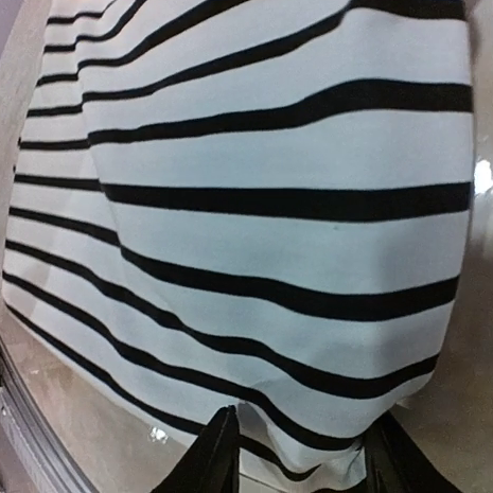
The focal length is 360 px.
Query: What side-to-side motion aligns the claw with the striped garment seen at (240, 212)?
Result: Left: 1.7 centimetres
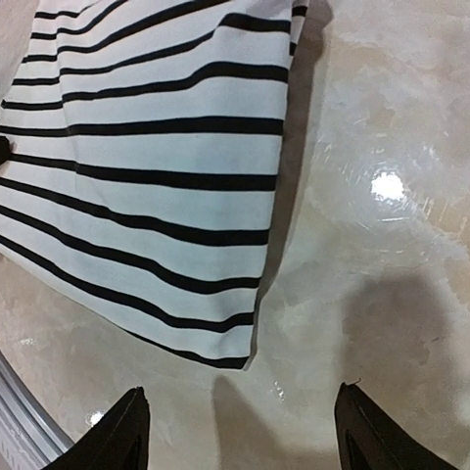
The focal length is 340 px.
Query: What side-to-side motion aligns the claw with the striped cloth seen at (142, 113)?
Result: Left: 3.8 centimetres
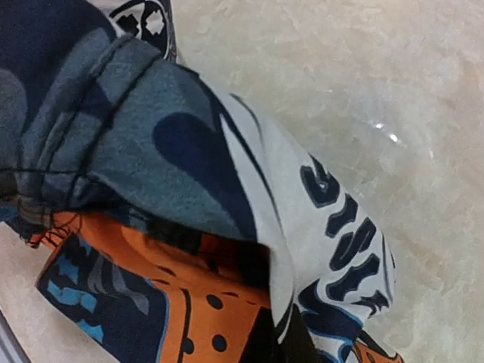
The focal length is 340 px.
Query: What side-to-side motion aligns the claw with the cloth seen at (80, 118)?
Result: Left: 3.8 centimetres
